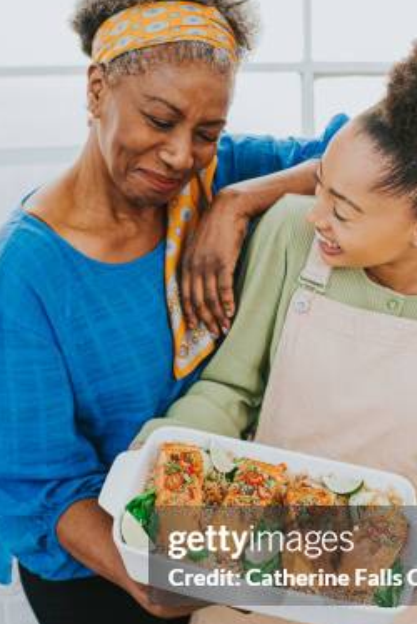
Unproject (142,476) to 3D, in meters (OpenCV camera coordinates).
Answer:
(-0.09, 0.21, 1.24)

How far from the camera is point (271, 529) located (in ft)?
3.85

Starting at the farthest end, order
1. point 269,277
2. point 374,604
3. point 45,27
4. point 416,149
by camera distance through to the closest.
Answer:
point 45,27
point 269,277
point 416,149
point 374,604

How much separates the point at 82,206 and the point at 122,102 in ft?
0.67

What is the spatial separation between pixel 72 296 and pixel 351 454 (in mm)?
495

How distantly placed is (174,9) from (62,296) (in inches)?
17.5

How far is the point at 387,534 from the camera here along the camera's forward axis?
116 centimetres

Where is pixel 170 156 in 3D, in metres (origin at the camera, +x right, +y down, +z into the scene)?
(-0.05, -0.22, 1.40)

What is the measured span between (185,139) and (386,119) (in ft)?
0.92

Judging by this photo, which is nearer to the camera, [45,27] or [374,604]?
[374,604]

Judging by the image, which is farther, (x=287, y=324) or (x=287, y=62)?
(x=287, y=62)

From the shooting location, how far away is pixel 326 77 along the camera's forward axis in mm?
2926

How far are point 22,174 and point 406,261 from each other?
144 cm

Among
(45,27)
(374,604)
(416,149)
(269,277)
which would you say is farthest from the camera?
(45,27)

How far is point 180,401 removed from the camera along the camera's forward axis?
1.51 meters

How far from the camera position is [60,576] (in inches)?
61.7

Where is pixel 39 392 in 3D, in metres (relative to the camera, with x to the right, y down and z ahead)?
(-0.25, 0.12, 1.44)

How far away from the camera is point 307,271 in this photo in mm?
1509

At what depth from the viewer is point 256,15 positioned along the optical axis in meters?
1.54

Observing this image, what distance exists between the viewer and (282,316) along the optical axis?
5.04ft

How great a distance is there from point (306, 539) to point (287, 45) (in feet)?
6.59

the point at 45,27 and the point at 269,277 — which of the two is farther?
the point at 45,27

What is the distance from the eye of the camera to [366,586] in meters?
1.13
